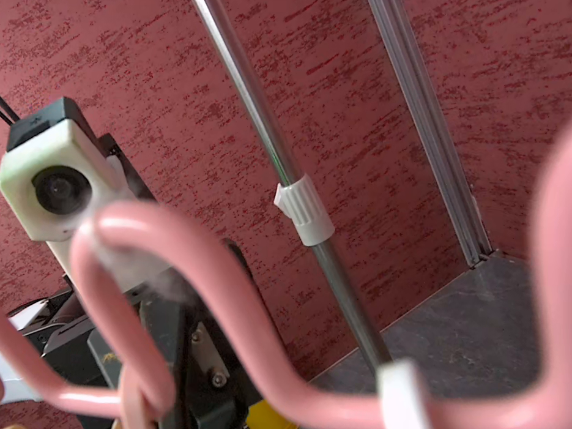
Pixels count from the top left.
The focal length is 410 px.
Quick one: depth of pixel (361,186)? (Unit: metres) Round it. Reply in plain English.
The range from the camera to pixel (361,186) is 0.82 metres.
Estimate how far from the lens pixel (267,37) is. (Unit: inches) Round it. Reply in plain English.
Looking through the camera, pixel (267,37) is about 28 inches away.
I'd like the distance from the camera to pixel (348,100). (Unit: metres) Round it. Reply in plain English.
The depth of pixel (348,100) is 0.79 metres.
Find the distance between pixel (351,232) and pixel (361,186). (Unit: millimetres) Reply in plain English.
The segment joining pixel (351,232) and pixel (361,186) has a length of 82 millimetres.
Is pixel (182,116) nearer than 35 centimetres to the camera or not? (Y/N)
N
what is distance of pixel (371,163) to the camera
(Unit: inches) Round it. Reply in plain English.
Pixel (371,163) has a depth from the camera of 32 inches.
